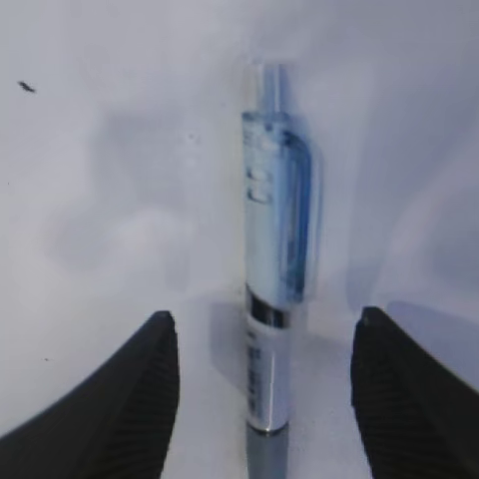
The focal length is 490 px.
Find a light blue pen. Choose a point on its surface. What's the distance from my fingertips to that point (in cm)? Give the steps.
Where the fingertips would meet: pixel (261, 323), depth ≈ 12.1 cm
Light blue pen: pixel (276, 155), depth ≈ 10.9 cm
Forward = object depth - fingertip depth = 10.9 - 12.1 = -1.2 cm
Right of the fingertips ≈ 0.3 cm
Down from the fingertips ≈ -4.0 cm
Straight-line distance = √(forward² + right² + down²) = √((-1.2)² + 0.3² + (-4.0)²) = 4.2 cm
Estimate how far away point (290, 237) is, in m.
0.12
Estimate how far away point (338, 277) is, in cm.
12.7
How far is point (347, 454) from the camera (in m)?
0.15
